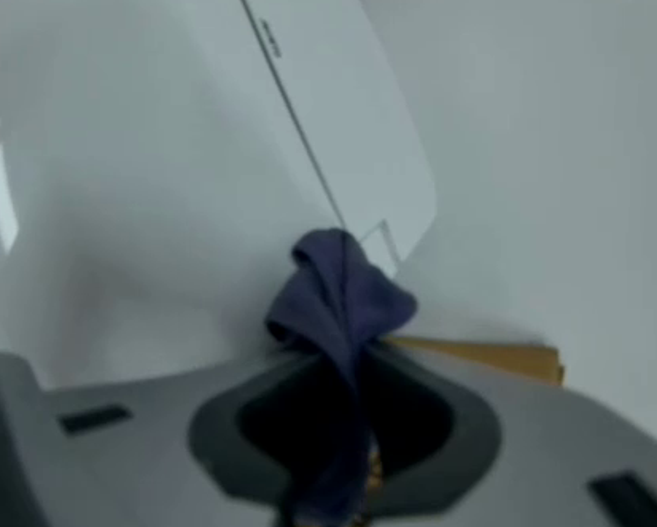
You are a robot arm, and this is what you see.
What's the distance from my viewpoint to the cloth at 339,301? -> 118 millimetres
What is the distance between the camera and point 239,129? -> 115 millimetres
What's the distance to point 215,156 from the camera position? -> 108 millimetres
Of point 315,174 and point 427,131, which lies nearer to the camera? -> point 315,174
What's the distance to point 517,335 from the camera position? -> 432 millimetres
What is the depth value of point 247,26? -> 110 millimetres
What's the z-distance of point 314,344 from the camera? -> 107 millimetres
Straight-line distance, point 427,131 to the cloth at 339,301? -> 374 millimetres
